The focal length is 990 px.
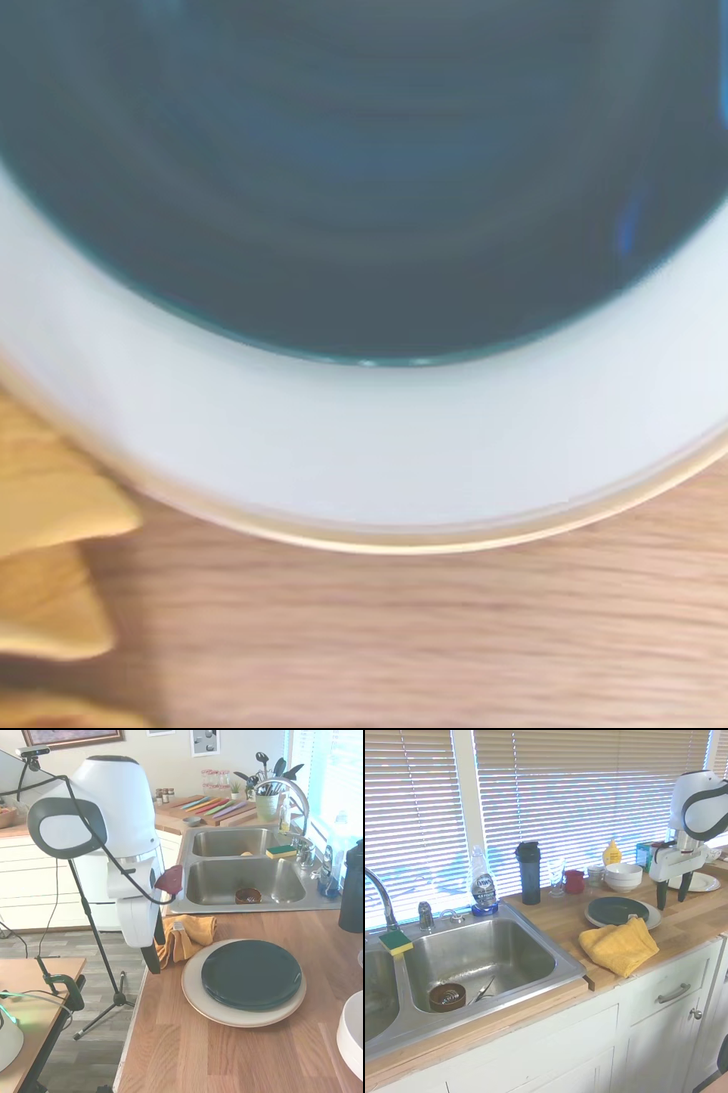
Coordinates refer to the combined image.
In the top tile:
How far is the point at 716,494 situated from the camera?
257 mm

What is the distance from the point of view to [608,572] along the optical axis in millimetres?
255

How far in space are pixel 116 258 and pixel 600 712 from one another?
16.5cm

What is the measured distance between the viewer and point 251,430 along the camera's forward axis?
239mm

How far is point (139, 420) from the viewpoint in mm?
234

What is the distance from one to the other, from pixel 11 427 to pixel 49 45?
3.70 inches

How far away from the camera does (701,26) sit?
250mm

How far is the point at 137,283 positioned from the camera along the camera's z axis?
24.0cm

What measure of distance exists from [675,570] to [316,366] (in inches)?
4.18

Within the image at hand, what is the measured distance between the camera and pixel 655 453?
9.50 inches

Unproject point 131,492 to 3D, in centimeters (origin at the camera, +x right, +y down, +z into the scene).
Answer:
(-5.8, 3.3, 25.2)

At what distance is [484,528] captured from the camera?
242 mm

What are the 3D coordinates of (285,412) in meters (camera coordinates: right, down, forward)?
(-0.019, 0.012, 0.241)

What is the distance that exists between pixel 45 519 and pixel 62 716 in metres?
0.054
